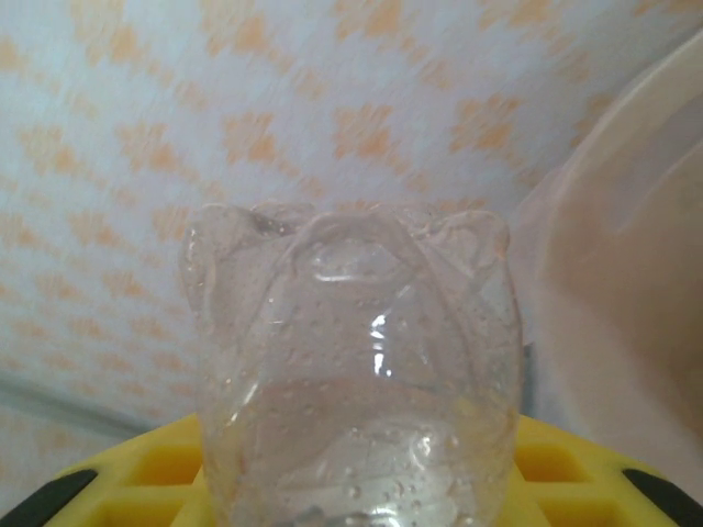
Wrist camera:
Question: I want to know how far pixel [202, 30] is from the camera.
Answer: 11.6 in

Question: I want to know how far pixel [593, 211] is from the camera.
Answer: 8.7 in

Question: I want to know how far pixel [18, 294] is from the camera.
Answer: 21.7 in

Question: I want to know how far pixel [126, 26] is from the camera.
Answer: 11.6 in

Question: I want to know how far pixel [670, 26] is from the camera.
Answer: 10.6 in

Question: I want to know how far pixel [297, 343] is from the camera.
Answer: 2.7 in

